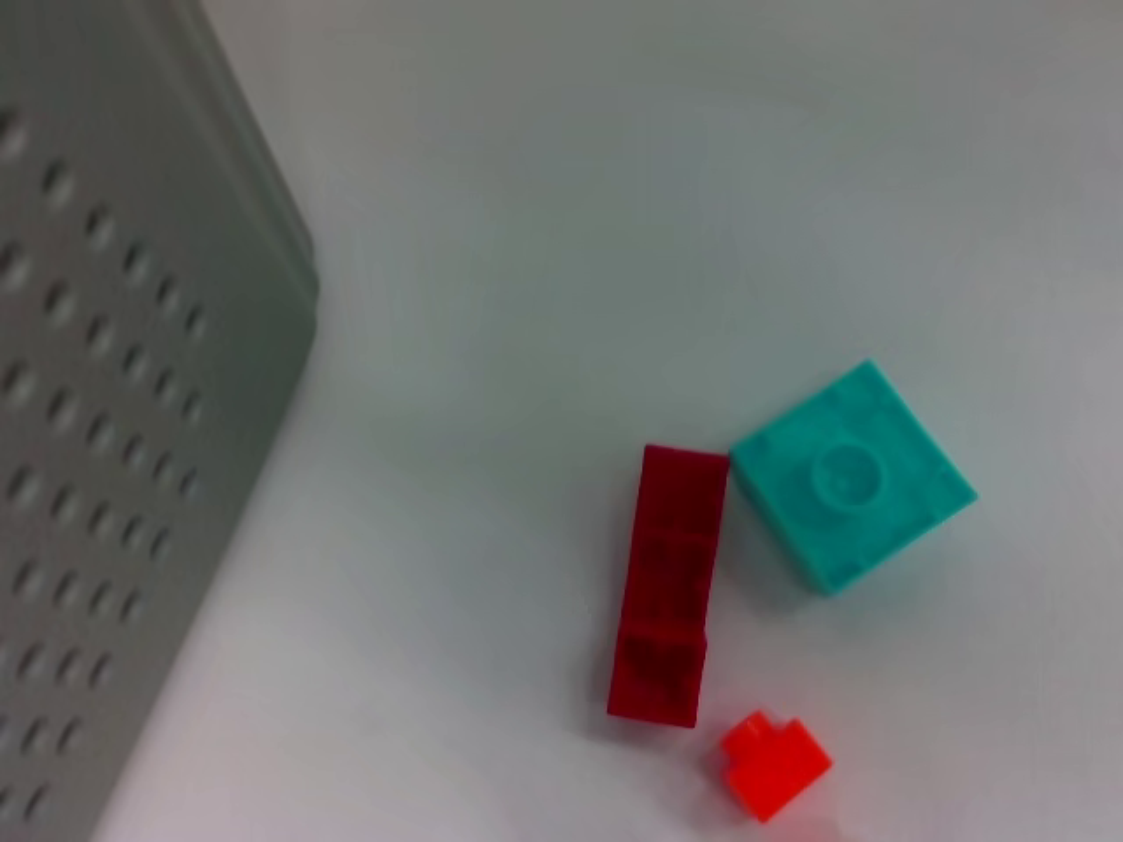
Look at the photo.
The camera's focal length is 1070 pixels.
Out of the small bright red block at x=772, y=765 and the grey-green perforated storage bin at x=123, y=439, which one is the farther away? small bright red block
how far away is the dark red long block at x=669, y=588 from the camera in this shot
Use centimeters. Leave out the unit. 19.4
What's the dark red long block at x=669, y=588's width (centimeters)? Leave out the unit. 1.5
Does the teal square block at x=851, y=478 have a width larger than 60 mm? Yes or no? no
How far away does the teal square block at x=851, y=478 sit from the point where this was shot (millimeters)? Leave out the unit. 195
